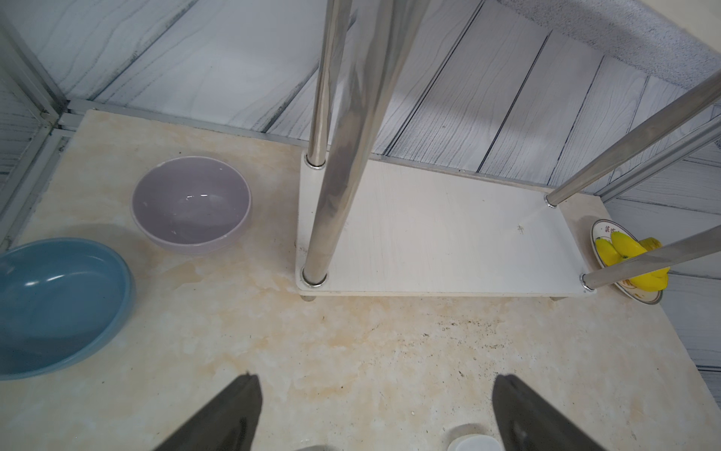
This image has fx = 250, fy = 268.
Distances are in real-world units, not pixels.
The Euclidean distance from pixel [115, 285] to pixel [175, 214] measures 8.9 centimeters.
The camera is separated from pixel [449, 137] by 50.2 centimeters.
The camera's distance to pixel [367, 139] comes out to 11.7 centimeters.
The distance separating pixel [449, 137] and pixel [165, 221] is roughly 47.8 centimeters.
